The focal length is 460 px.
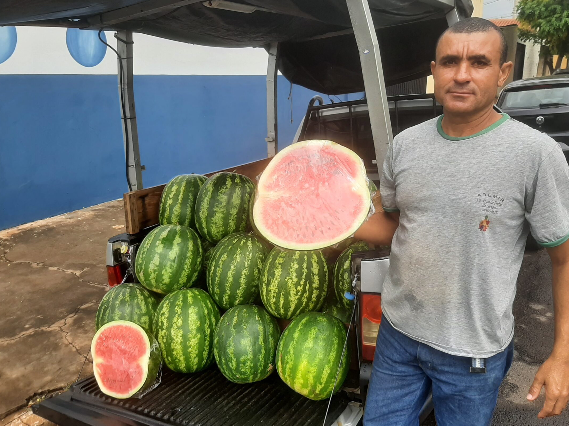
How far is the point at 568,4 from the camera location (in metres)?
18.9

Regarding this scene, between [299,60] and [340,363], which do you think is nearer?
[340,363]

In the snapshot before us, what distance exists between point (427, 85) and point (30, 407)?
1694 centimetres

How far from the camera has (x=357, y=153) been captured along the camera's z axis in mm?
5132

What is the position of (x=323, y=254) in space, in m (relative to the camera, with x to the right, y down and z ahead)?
(0.23, 0.25, 2.76)

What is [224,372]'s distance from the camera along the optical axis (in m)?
2.50

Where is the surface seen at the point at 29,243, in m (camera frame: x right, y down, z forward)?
(-3.47, 0.41, 6.29)

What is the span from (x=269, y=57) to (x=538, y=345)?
4.02 meters

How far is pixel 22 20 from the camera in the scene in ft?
10.8

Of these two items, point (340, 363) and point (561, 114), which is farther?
point (561, 114)

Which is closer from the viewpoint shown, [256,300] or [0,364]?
[256,300]

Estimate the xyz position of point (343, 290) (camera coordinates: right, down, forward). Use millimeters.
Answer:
(335, 438, 2627)

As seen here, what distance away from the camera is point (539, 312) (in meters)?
4.46

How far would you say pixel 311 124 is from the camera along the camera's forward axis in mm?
5322

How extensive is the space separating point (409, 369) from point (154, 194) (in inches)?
84.2

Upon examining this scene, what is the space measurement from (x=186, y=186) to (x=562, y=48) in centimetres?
2321

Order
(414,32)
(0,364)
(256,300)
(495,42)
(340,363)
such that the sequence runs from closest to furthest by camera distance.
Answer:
(495,42) < (340,363) < (256,300) < (0,364) < (414,32)

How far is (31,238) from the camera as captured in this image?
21.2ft

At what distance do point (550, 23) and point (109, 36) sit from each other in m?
18.7

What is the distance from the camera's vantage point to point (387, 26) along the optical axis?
4624mm

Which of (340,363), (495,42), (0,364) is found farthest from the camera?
(0,364)

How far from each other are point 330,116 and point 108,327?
3490mm

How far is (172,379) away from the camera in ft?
8.56
